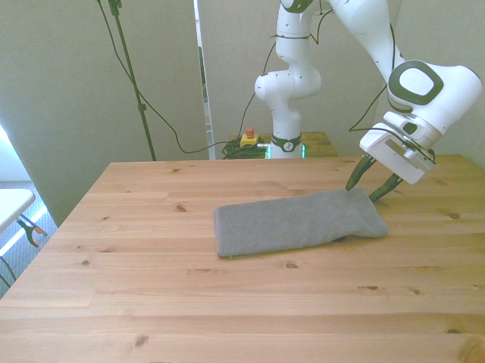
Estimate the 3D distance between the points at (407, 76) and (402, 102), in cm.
6.1
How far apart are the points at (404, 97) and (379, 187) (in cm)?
22.7
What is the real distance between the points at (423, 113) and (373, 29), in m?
0.251
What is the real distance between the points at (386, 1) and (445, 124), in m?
0.317
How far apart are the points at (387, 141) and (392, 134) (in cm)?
1.9
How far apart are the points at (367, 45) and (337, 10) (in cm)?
11.9
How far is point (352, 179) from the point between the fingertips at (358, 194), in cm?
5.6
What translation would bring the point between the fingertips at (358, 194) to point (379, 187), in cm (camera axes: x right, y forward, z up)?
5.5, 0.8, 1.7
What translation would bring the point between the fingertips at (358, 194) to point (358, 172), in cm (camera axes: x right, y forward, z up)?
-1.7, -4.3, 5.6
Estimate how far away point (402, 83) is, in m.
0.641
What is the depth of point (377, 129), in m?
0.651
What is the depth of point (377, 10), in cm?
68.2
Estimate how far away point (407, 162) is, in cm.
69.2
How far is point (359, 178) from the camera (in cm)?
70.3
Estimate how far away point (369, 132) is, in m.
0.665
